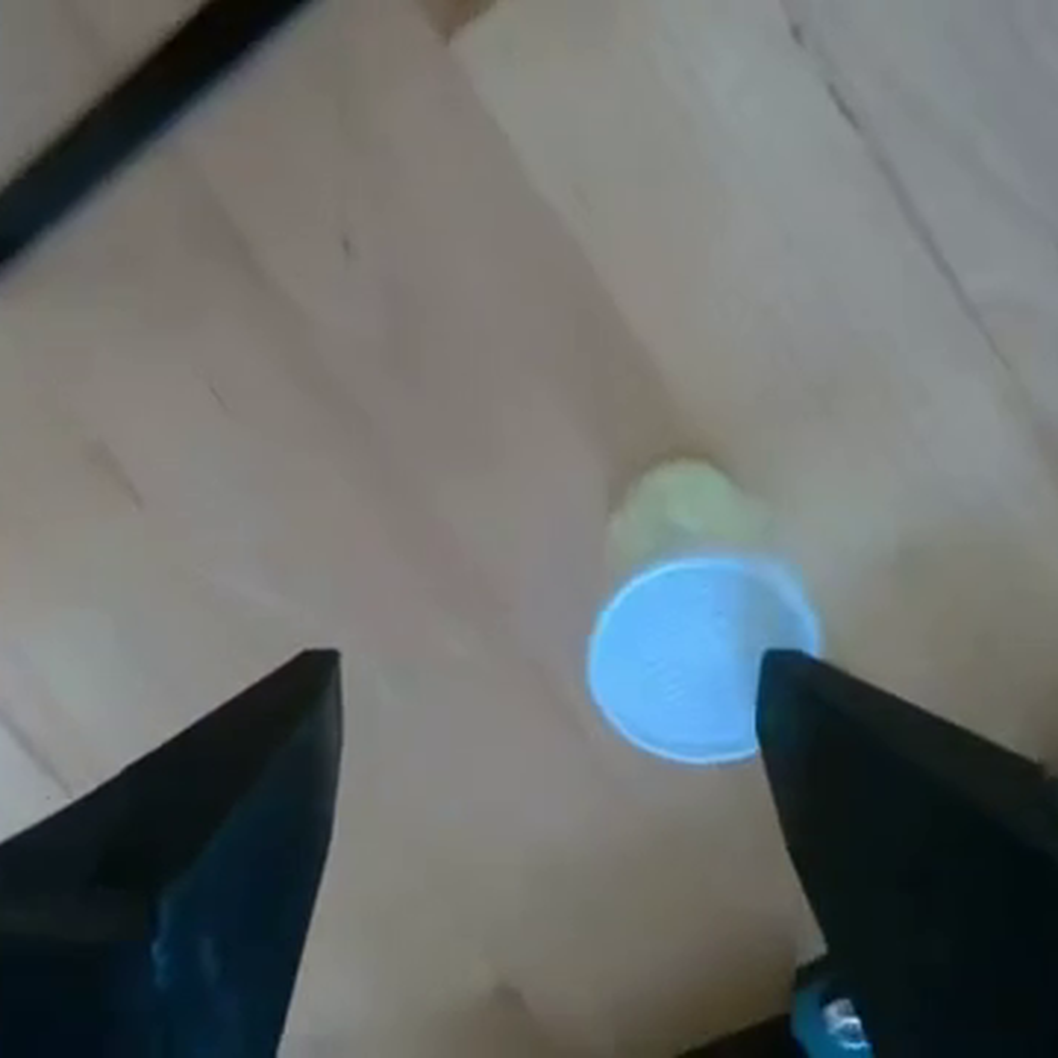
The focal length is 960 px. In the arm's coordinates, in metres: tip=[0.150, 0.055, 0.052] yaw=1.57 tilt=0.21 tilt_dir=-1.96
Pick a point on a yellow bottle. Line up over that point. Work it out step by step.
Yellow bottle: at (700, 636)
Where the gripper would land: (599, 542)
Error right in the picture ≈ 0.015 m
Error up in the picture ≈ 0.005 m (measured parallel to the ground, though from here the point appears below the landing spot)
Picture right, in the arm's axes = (cos(yaw), sin(yaw)) = (cos(1.57), sin(1.57)) = (0.001, 1.000)
Picture up, in the arm's axes = (-sin(yaw), cos(yaw)) = (-1.000, 0.001)
Move = error right · picture right + error up · picture up = 0.015 · (0.001, 1.000) + 0.005 · (-1.000, 0.001) = (-0.005, 0.015) m
Goal = tip + move = (0.150, 0.055) + (-0.005, 0.015) = (0.145, 0.070) m
Length of the move = √((-0.005)² + 0.015²) = 0.016 m
Lined up to begin with (within 0.02 m)? 0.016 < 0.02, so yes
